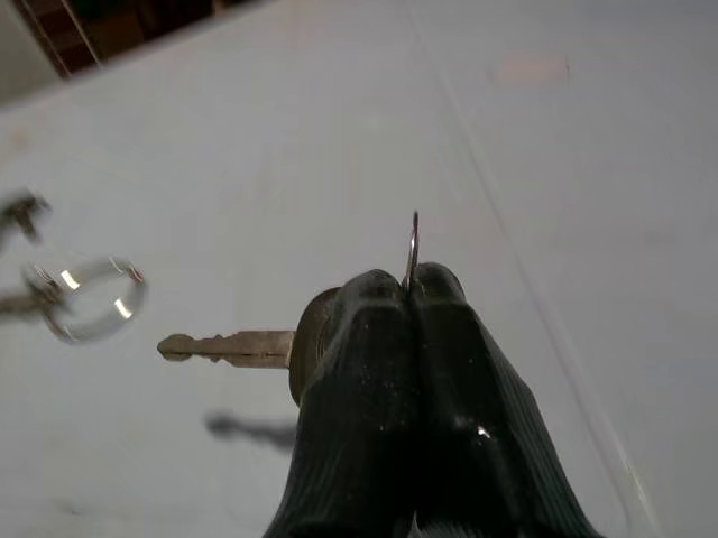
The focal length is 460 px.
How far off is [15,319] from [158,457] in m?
0.108

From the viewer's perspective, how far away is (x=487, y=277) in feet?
0.554

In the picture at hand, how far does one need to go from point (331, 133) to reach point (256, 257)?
10.6cm

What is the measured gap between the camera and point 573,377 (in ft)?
0.444

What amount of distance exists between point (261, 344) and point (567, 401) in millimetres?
89

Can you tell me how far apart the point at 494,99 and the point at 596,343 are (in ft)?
0.575

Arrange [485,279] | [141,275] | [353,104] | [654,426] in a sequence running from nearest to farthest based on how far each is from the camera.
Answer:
[654,426] < [485,279] < [141,275] < [353,104]

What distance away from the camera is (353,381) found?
0.200ft

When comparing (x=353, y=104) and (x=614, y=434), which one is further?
(x=353, y=104)

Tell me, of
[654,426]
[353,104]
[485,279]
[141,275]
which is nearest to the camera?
[654,426]

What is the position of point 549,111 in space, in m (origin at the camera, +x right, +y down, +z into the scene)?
(0.104, -0.085, 0.248)

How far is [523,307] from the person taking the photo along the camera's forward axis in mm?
157

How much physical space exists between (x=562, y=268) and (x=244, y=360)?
116 mm

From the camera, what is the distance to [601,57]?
0.937ft

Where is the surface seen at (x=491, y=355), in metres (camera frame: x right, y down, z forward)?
(0.019, 0.013, 0.066)

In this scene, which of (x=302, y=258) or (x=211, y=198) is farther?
(x=211, y=198)

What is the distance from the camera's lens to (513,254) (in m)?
0.175

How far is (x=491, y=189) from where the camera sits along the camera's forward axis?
0.675 feet

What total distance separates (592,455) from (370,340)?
0.088 metres

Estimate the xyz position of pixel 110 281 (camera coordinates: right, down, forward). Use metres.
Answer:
(-0.110, 0.007, 0.201)

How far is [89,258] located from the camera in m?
0.215

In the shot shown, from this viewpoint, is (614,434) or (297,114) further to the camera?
(297,114)

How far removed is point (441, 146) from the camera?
0.239 metres
